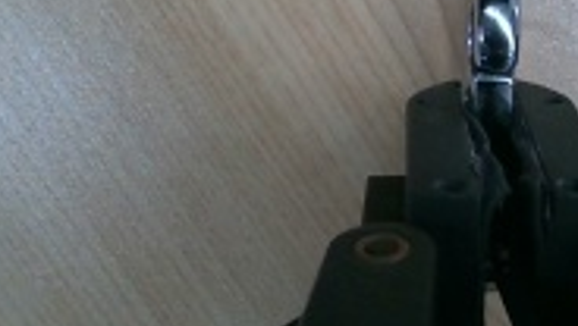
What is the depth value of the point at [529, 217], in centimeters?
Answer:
It's 7.9 centimeters away.
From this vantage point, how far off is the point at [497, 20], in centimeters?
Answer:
The point at [497, 20] sits about 8.0 centimeters away.
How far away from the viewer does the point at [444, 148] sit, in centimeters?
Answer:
I'd say 8.1 centimeters.
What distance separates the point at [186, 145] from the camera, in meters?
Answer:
It's about 0.116 meters away.
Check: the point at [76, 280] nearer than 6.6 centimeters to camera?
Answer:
No.
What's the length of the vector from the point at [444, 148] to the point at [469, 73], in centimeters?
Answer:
It's about 1.3 centimeters.
